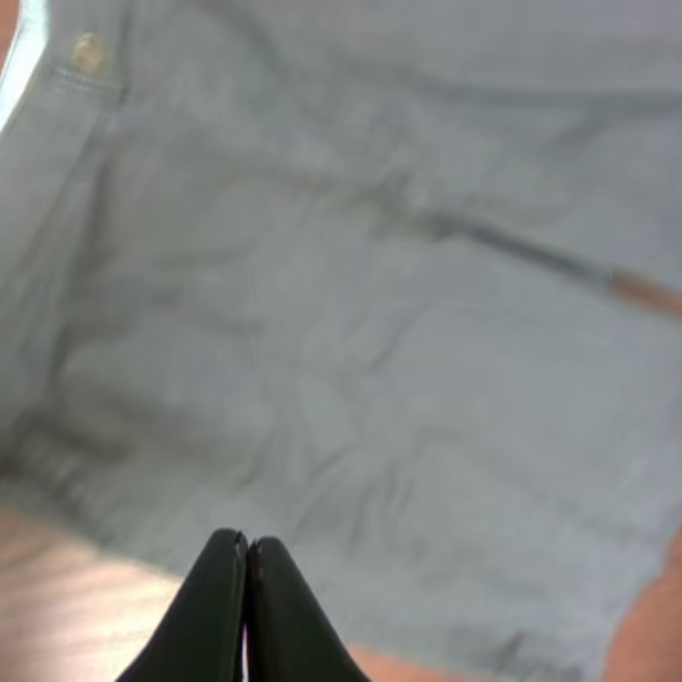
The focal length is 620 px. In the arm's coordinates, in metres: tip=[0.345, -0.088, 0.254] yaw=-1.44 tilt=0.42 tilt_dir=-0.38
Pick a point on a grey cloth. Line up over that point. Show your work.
Grey cloth: at (196, 349)
Where the gripper would land: (150, 360)
Error right in the image ≈ 0.026 m
Error up in the image ≈ 0.007 m
Image right, in the arm's axes = (cos(yaw), sin(yaw)) = (cos(-1.44), sin(-1.44)) = (0.130, -0.991)
Image up, in the arm's axes = (-sin(yaw), cos(yaw)) = (0.991, 0.130)
Move = error right * image right + error up * image up = 0.026 * (0.130, -0.991) + 0.007 * (0.991, 0.130) = (0.010, -0.025) m
Goal = tip + move = (0.345, -0.088) + (0.010, -0.025) = (0.355, -0.113) m
Distance to move = sqrt(0.010^2 + (-0.025)^2) = 0.027 m
Lined up before the move (within 0.02 m)? 0.027 >= 0.02, so no
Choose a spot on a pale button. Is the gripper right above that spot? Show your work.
Pale button: at (86, 53)
Where the gripper would land: (150, 360)
Error right in the image ≈ -0.034 m
Error up in the image ≈ 0.166 m
Image right, in the arm's axes = (cos(yaw), sin(yaw)) = (cos(-1.44), sin(-1.44)) = (0.130, -0.991)
Image up, in the arm's axes = (-sin(yaw), cos(yaw)) = (0.991, 0.130)
Move = error right * image right + error up * image up = -0.034 * (0.130, -0.991) + 0.166 * (0.991, 0.130) = (0.160, 0.055) m
Goal = tip + move = (0.345, -0.088) + (0.160, 0.055) = (0.505, -0.033) m
Distance to move = sqrt(0.160^2 + 0.055^2) = 0.169 m
Lined up (within 0.02 m)? 0.169 >= 0.02, so no
